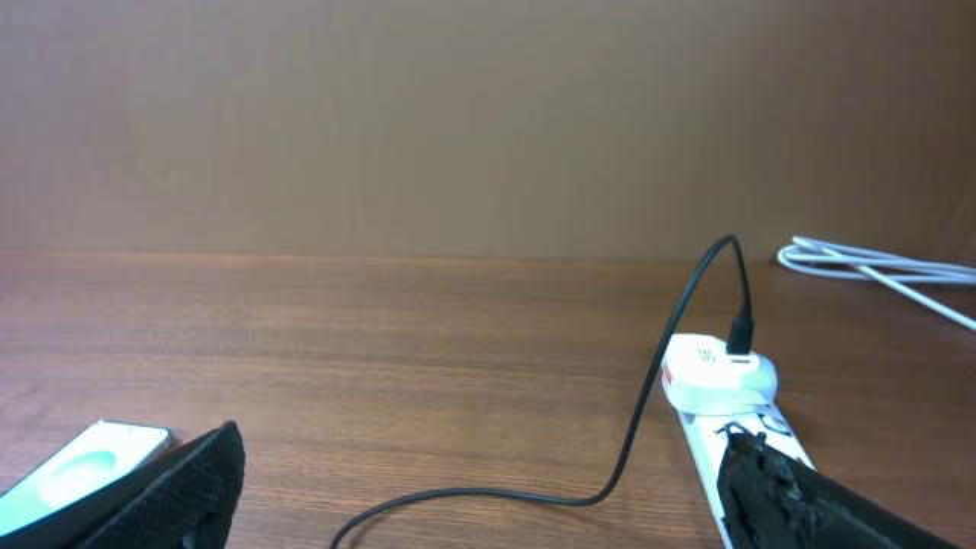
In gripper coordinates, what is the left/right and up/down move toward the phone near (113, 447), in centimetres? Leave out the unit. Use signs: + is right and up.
[-25.8, -18.0]
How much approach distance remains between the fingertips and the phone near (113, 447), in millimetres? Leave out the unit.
185
